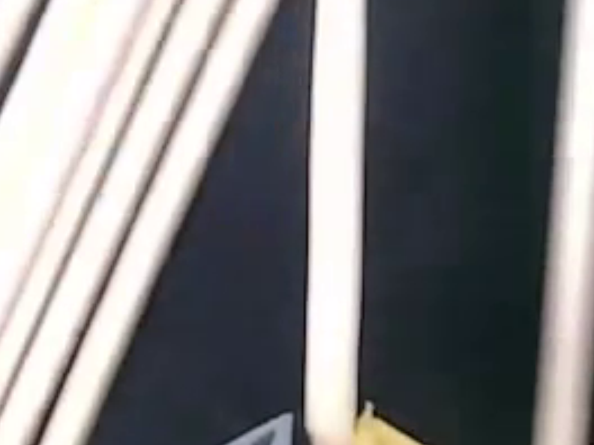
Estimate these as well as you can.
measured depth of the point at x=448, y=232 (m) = 0.162
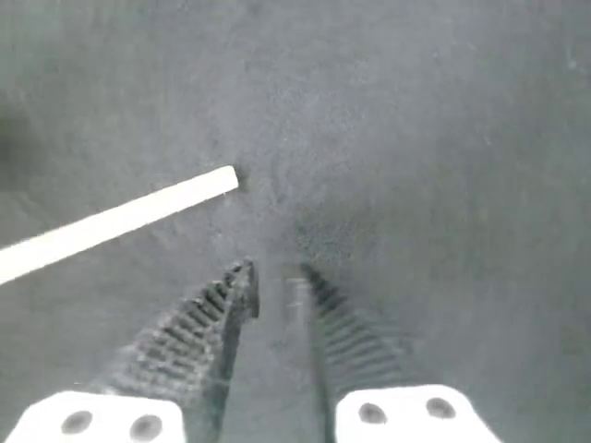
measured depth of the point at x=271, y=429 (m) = 0.151
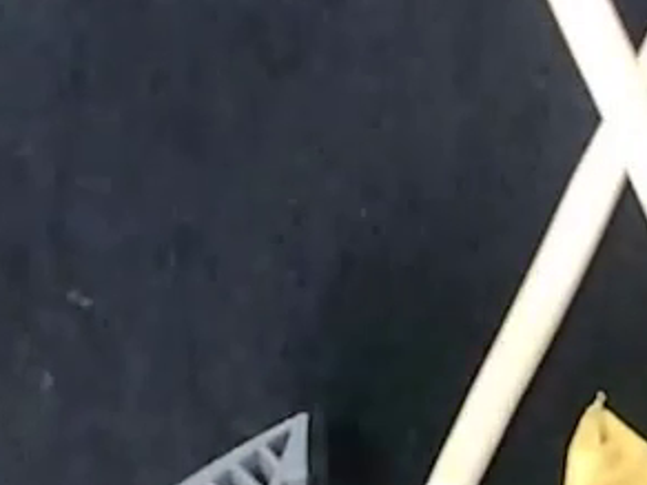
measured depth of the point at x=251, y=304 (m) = 0.129
